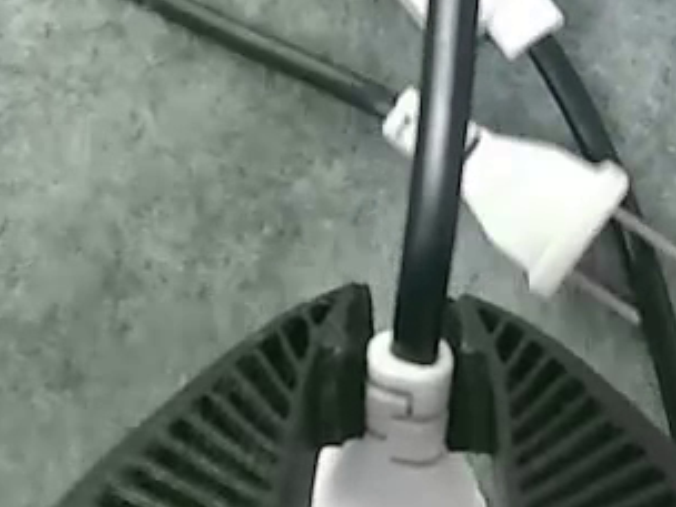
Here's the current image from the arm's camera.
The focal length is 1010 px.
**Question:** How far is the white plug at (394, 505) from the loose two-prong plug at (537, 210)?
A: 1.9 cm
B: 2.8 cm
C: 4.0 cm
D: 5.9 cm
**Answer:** D

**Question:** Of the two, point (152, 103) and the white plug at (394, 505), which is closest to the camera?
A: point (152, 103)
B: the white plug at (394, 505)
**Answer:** B

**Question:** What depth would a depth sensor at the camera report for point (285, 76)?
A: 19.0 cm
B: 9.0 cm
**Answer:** A

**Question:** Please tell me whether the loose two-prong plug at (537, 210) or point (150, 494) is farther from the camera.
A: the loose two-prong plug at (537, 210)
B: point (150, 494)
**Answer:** A

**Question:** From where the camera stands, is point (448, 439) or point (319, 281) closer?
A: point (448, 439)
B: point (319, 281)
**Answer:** A

